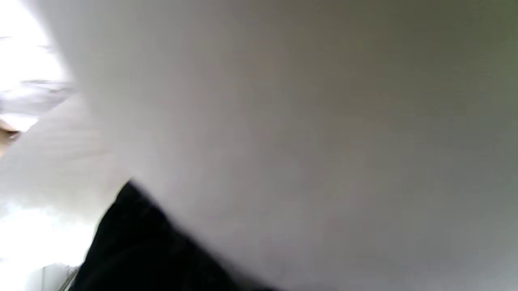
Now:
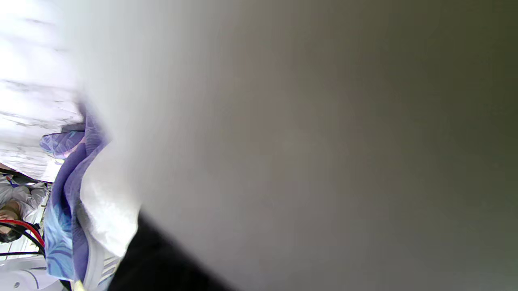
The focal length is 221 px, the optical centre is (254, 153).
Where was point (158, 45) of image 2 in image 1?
out of view
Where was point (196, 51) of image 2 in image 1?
out of view
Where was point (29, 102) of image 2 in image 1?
[57, 64]
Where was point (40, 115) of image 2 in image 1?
[67, 77]
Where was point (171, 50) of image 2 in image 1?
out of view
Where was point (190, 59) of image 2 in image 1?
out of view
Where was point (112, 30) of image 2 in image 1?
out of view
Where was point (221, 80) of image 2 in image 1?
out of view
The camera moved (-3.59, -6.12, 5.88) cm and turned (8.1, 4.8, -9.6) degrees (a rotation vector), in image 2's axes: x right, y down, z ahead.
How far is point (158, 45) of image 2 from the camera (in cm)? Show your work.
Same point in image 1: out of view, so can't triangulate
Depth by eye ≈ 8.4 cm
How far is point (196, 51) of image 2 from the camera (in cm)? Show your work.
Same point in image 1: out of view, so can't triangulate
Depth by eye ≈ 8.2 cm
